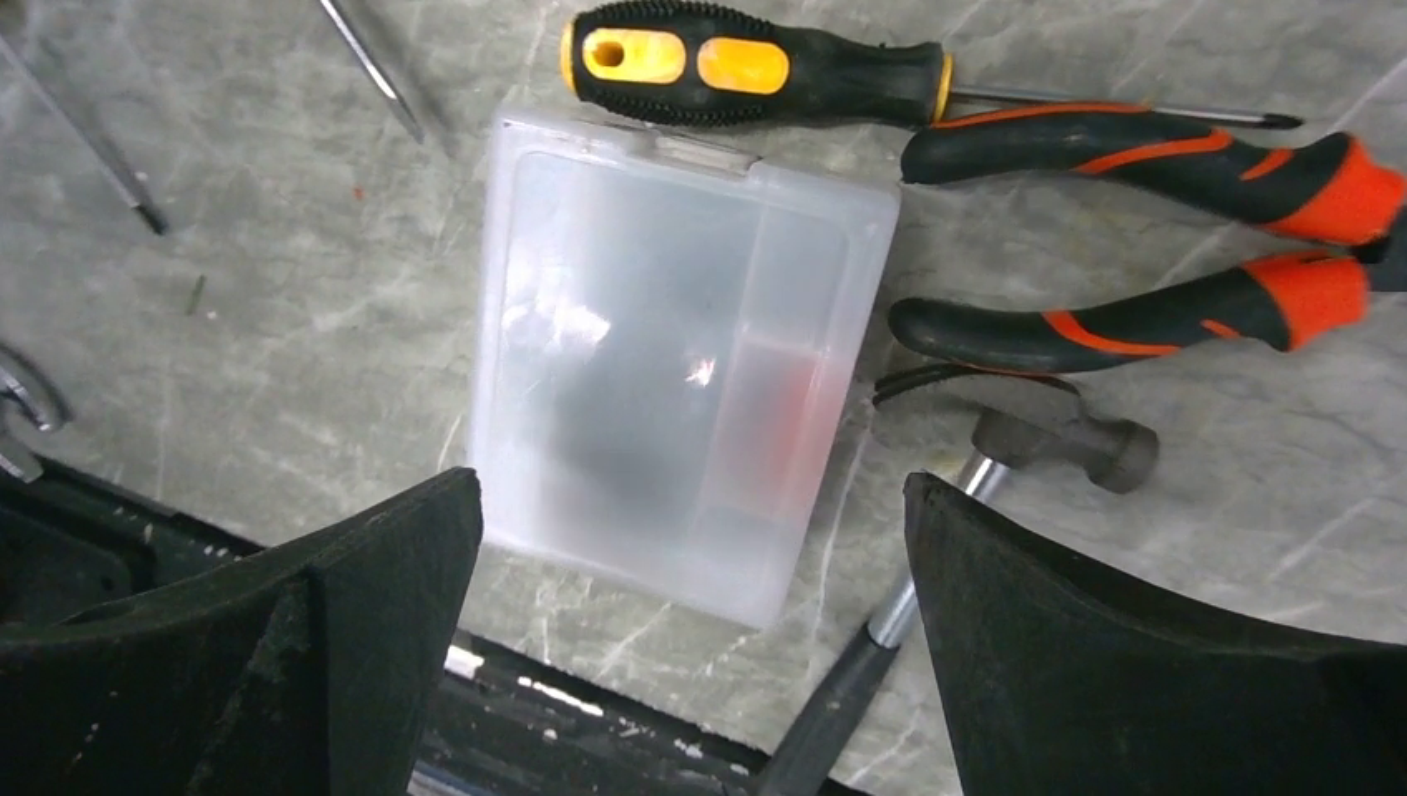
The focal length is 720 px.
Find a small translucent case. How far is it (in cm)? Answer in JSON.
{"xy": [672, 355], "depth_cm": 15.7}
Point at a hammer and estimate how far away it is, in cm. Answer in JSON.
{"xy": [1014, 456], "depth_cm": 17.4}
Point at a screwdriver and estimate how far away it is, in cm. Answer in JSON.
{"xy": [754, 68], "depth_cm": 15.0}
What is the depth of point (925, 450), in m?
0.194
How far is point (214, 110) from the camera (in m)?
0.203
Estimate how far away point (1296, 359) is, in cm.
16.8
